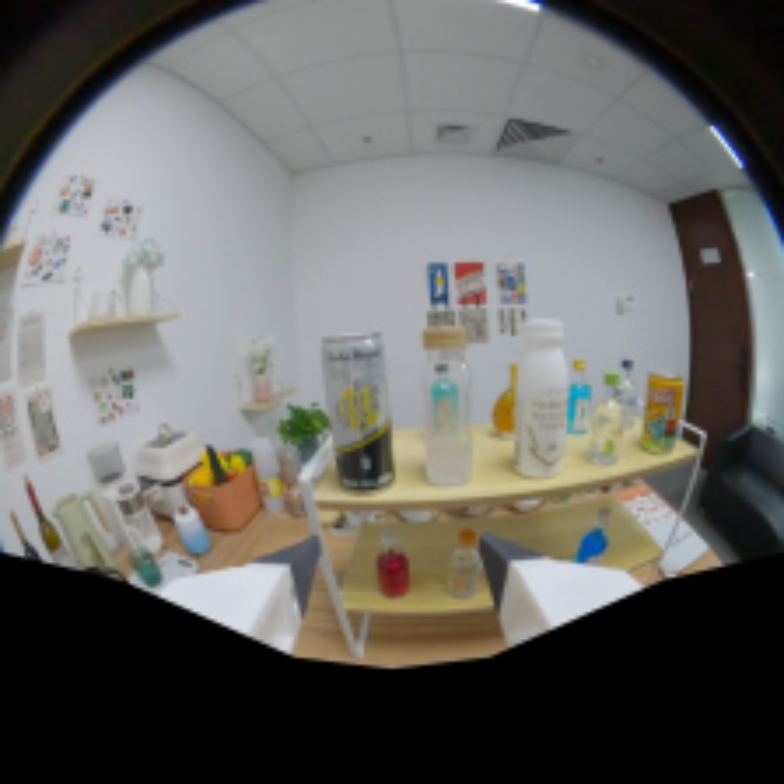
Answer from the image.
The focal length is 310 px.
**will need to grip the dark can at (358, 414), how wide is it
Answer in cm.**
4.8

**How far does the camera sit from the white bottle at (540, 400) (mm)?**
247

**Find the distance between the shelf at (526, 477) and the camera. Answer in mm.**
272

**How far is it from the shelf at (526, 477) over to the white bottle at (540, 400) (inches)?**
3.2

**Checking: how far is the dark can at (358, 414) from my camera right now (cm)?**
25.5

